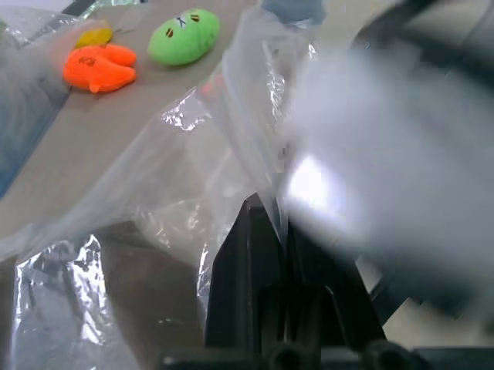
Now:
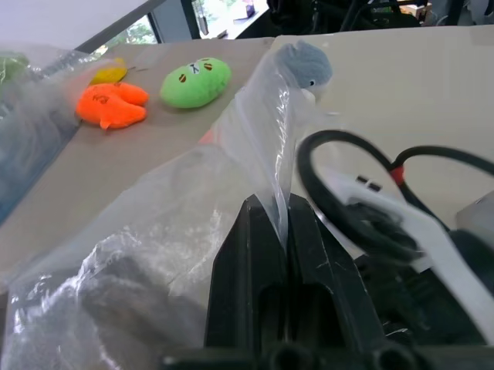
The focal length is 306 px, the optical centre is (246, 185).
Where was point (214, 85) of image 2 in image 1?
[204, 37]
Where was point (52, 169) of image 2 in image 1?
[47, 137]
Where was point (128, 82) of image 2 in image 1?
[114, 43]
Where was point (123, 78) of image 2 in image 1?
[109, 41]
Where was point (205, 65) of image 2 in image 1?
[192, 16]
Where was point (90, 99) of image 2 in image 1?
[77, 63]
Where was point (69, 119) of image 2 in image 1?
[58, 86]
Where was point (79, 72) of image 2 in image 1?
[62, 34]
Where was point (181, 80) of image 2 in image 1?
[168, 35]
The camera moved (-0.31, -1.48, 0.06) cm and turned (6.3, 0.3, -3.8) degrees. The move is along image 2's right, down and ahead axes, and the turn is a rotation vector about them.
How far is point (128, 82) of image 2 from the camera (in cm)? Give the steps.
Match in image 1: (114, 43)
Lens distortion: small
With the camera's turn undone = (114, 43) rotated by (-6.3, -0.3, 3.8) degrees = (126, 74)
Shift in y = 74 − 82 = -8 px, too small to triangulate
Estimated depth ≈ 51.7 cm
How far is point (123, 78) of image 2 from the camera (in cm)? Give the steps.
Match in image 1: (109, 41)
Lens distortion: small
With the camera's turn undone = (109, 41) rotated by (-6.3, -0.3, 3.8) degrees = (122, 72)
Shift in y = 72 − 78 = -6 px, too small to triangulate
Estimated depth ≈ 53.1 cm
